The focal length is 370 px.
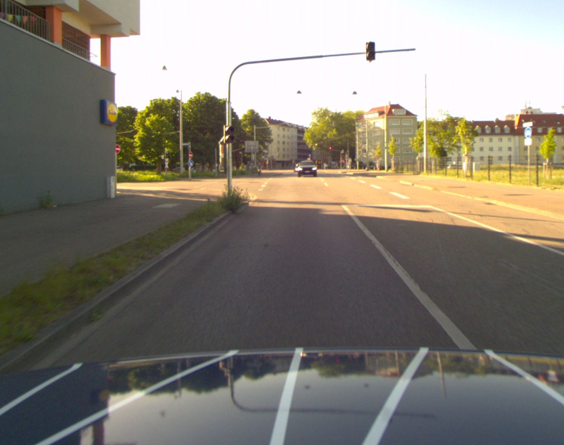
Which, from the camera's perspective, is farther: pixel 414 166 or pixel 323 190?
pixel 414 166

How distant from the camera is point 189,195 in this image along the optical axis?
61.2ft

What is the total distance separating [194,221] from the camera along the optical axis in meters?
10.1

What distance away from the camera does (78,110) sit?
45.7 feet

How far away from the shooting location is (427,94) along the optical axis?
3473 cm

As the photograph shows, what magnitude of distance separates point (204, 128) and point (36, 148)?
49.2 meters

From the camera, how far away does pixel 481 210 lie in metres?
12.8

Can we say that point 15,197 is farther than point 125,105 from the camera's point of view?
No

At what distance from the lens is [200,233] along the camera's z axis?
8.87 metres

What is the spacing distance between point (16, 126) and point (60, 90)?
8.18 ft

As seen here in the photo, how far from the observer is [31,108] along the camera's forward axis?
11.6 m

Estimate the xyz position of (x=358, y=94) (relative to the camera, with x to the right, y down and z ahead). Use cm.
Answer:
(759, -1249, 3435)

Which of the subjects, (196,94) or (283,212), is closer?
(283,212)

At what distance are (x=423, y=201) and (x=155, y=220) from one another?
420 inches

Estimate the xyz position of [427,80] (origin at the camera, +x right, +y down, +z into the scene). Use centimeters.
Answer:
(1467, -1413, 3446)

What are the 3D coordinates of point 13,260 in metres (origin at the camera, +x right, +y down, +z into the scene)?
(-4.47, 0.60, 6.62)

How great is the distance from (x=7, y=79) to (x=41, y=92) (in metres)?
1.40

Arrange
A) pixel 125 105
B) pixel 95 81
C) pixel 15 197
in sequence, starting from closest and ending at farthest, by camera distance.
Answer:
pixel 15 197 → pixel 95 81 → pixel 125 105

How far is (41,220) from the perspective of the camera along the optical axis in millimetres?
10767

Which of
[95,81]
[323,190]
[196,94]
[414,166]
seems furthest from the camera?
[196,94]

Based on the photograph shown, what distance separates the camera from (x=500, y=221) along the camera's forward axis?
10.5 meters

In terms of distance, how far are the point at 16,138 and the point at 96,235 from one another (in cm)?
526

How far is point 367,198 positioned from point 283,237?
28.9 ft
